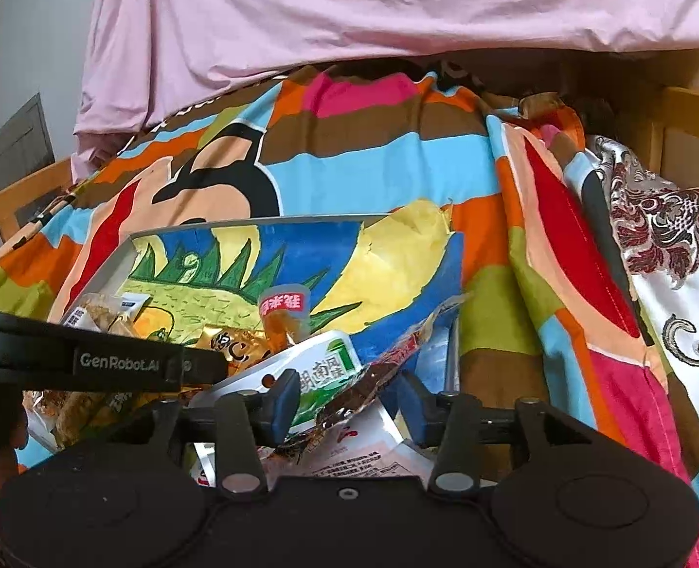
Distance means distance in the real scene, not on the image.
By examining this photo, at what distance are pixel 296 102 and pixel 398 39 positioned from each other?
0.160 meters

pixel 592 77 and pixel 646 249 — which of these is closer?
pixel 646 249

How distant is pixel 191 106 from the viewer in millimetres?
540

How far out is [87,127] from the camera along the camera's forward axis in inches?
22.60

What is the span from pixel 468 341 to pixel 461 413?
0.429ft

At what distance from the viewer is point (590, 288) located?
194 mm

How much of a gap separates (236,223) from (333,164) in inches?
4.58

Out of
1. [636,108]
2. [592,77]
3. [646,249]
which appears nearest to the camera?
[646,249]

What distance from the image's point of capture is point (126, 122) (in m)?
0.621

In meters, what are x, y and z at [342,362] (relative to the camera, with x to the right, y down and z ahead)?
(-0.004, 0.042, 0.190)

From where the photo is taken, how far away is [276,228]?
323 mm

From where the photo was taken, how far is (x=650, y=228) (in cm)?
22.8

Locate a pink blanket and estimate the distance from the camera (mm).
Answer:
(345, 9), 404 mm

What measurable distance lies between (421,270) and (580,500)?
0.728ft

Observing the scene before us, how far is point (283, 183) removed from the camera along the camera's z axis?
0.370 metres

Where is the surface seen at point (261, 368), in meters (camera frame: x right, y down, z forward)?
(-0.046, 0.044, 0.184)

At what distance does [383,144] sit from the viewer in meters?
0.355

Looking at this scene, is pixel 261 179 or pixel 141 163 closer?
pixel 261 179
